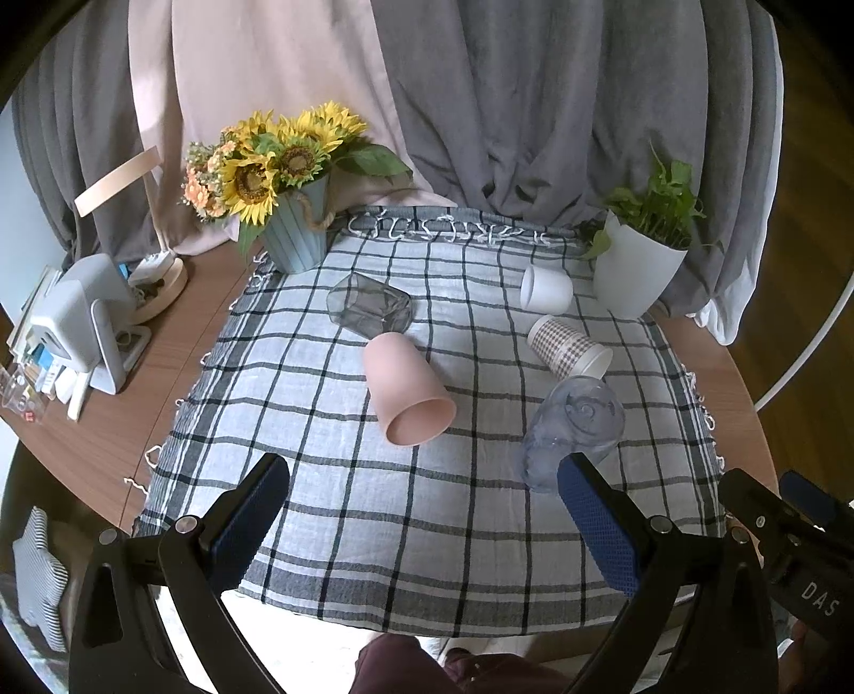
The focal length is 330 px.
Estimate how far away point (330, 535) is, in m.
0.269
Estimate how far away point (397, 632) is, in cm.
21.4
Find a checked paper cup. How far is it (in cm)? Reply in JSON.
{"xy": [569, 347], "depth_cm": 34.6}
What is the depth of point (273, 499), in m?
0.090
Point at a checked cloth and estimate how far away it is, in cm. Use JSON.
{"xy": [374, 507], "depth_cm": 28.9}
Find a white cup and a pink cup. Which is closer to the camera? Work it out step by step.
White cup: at (547, 289), depth ≈ 41.8 cm
Pink cup: at (406, 390), depth ≈ 29.3 cm
Comparison: 29.3 < 41.8
Closer to the camera: pink cup
